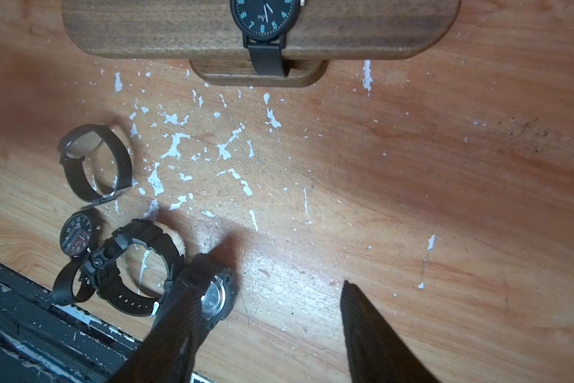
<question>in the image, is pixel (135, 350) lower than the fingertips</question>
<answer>Yep.</answer>
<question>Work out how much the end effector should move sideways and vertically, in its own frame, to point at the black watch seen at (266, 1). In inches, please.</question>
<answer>0.2 inches left, 4.0 inches up.</answer>
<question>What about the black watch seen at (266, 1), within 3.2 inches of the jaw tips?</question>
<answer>Nope.</answer>
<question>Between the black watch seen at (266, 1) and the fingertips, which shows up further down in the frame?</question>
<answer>The fingertips.</answer>
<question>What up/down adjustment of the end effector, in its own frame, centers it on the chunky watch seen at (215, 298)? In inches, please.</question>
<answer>4.0 inches down.</answer>
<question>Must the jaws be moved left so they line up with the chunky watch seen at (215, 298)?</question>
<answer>Yep.</answer>
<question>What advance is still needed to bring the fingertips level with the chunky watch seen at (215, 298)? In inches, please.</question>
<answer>Approximately 2.8 inches.</answer>
